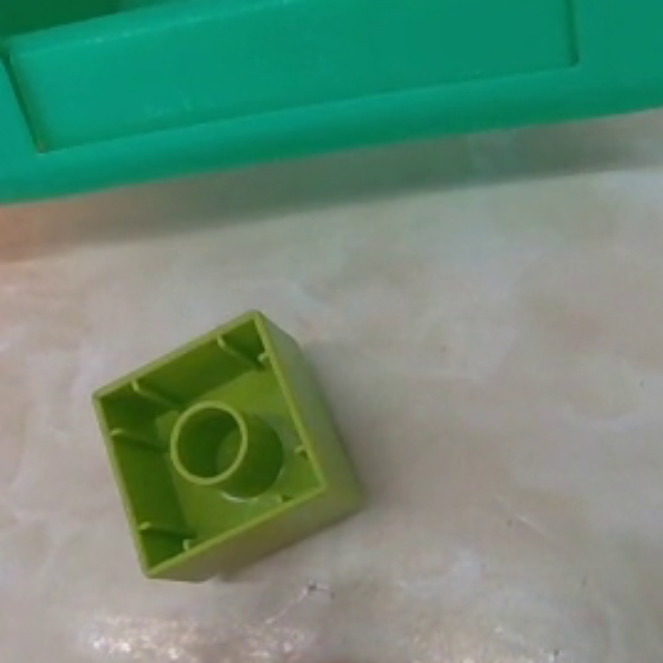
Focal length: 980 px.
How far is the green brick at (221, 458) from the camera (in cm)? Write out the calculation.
Real size ≈ 3.5 cm
Opposite edges: (174, 353), (264, 554)
Size in the image = √((264 − 174)² + (554 − 353)²) = 220 px
Depth = focal length × real size ÷ size in the image = 980 × 3.5 ÷ 220 = 15.6 cm
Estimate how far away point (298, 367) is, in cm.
16.2
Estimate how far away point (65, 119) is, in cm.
16.2
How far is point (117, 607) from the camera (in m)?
0.17
